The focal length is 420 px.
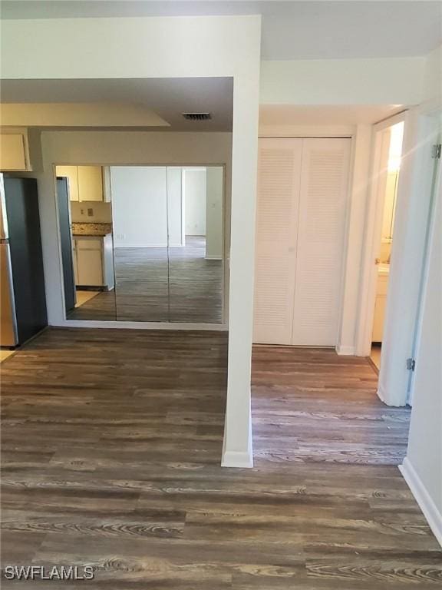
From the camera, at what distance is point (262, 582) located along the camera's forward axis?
6.02 feet

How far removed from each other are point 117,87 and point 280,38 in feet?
3.16

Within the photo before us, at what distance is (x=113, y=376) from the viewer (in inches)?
151

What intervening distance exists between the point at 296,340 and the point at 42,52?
343 cm

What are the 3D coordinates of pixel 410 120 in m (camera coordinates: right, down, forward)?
(1.37, -1.26, 3.02)

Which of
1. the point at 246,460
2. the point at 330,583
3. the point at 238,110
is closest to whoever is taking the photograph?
the point at 330,583

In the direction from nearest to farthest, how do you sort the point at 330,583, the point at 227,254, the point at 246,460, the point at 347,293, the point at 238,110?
the point at 330,583
the point at 238,110
the point at 246,460
the point at 347,293
the point at 227,254

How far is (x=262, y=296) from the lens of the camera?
4465mm

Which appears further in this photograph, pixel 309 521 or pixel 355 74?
pixel 355 74

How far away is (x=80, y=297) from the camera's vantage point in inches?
217

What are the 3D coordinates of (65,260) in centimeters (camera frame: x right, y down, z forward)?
(-196, -44, 526)

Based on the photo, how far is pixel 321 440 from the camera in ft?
9.47

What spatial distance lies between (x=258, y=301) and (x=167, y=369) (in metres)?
1.21

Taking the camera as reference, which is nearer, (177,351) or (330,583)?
(330,583)

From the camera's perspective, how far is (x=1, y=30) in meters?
2.24

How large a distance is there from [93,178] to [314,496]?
4279 mm

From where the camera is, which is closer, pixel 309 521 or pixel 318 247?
pixel 309 521

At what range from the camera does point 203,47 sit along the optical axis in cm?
213

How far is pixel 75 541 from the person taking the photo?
6.70 ft

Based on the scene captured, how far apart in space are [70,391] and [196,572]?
2096mm

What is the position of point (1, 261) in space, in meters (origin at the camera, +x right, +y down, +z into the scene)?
(-2.26, -0.34, 4.30)

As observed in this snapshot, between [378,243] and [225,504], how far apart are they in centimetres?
281

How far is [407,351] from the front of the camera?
328cm
